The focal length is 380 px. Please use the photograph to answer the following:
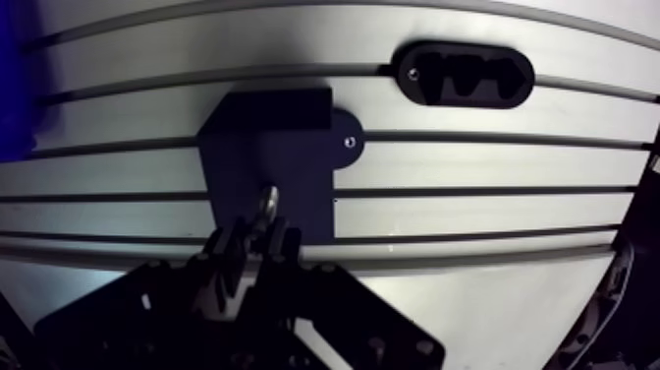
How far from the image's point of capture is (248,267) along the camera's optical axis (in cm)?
33.8

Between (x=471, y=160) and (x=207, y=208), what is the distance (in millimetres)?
221

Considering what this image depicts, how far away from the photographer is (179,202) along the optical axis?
0.305 m

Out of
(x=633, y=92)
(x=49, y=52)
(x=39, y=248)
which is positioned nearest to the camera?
(x=49, y=52)

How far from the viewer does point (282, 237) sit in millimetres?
159

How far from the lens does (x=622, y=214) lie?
12.34 inches

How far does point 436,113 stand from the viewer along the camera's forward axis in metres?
0.261

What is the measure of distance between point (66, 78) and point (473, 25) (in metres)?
0.310

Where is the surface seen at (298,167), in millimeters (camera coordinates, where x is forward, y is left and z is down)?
(206, 15, -15)

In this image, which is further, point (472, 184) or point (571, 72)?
point (472, 184)

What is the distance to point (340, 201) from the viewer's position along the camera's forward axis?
30.4cm

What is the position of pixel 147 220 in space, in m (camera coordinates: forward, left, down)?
(0.317, 0.163, 0.023)

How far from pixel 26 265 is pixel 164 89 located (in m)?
0.307

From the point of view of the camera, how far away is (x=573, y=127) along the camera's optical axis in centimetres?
26.2

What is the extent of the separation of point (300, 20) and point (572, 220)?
310 mm

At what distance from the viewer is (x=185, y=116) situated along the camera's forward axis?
262mm

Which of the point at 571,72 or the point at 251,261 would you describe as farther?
the point at 251,261

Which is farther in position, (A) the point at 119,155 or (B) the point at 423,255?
(B) the point at 423,255

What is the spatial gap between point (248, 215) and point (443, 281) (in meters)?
0.212

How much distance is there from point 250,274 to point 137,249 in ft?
0.396

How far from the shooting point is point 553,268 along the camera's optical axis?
0.338m

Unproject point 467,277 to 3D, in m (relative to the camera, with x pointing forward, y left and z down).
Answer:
(0.342, -0.137, 0.079)

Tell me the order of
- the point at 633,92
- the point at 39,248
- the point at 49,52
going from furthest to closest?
the point at 39,248, the point at 633,92, the point at 49,52
